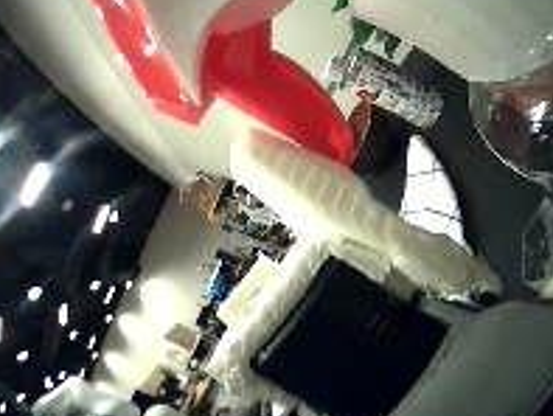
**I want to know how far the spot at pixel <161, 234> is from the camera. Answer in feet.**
18.9 feet.

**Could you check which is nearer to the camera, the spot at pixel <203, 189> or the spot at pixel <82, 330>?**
The spot at pixel <203, 189>.

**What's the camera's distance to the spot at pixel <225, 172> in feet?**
7.6 feet.

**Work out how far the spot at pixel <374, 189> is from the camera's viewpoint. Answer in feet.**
1.6 feet.

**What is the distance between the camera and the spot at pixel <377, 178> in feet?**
1.6 feet.

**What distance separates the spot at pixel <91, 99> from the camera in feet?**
6.1 feet.

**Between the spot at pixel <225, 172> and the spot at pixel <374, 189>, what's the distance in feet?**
6.7 feet.

